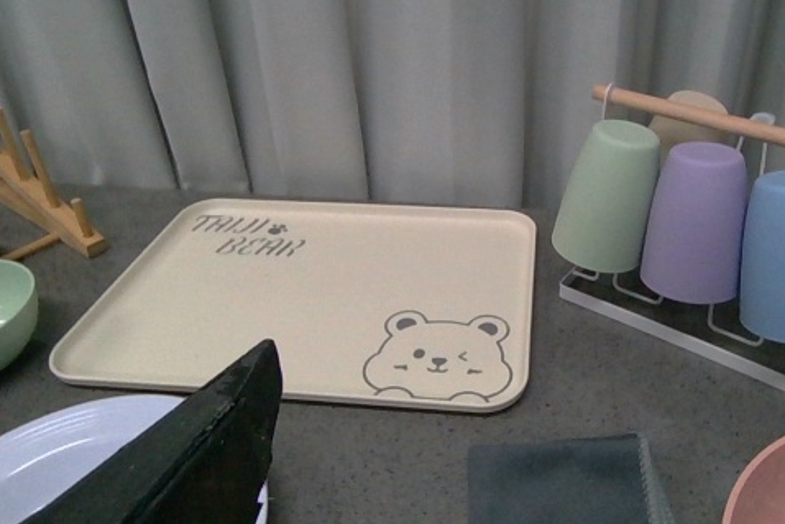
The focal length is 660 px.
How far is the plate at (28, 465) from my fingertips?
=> 17.6 inches away.
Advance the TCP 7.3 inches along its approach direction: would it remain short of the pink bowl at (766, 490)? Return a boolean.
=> false
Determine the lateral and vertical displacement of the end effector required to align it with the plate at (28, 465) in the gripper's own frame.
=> Shift 11.6 inches to the left and 10.8 inches down.
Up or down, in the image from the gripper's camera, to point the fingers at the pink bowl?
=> It's down.
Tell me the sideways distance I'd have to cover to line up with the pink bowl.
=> Maybe 5.3 inches to the right.
